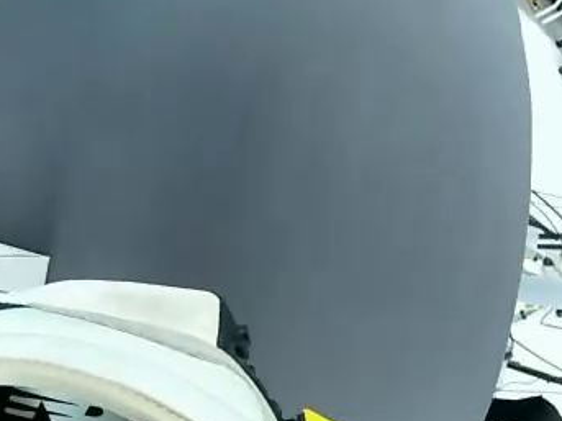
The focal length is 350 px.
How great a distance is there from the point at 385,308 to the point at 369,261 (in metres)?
0.07

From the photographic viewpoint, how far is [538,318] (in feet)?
4.98

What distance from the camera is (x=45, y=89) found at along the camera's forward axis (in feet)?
1.09

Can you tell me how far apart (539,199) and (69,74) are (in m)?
2.19

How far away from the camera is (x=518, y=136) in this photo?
0.53m

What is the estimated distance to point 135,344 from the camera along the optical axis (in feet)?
0.24

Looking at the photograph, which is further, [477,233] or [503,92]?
[503,92]

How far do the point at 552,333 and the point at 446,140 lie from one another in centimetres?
200.7

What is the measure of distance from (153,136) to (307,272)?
0.23 m

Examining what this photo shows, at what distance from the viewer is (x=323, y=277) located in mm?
392

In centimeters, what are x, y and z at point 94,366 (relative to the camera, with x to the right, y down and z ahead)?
(-4.3, 3.3, 6.4)

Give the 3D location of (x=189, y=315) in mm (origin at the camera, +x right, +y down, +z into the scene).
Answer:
(-33, 36, 116)

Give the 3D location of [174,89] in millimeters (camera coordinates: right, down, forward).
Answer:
(-121, -145, 373)

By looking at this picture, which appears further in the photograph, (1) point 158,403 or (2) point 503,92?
(2) point 503,92

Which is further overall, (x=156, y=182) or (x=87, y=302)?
(x=156, y=182)

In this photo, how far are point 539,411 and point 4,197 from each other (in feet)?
5.50

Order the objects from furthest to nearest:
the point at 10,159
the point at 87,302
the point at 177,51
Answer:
1. the point at 177,51
2. the point at 10,159
3. the point at 87,302

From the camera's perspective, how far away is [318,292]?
15.31 inches

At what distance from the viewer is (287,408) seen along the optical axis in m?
0.36

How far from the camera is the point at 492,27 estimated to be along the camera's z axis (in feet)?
1.85

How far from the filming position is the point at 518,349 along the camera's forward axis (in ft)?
4.75

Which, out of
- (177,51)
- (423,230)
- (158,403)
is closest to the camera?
(158,403)

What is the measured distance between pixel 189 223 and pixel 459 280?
1.240ft
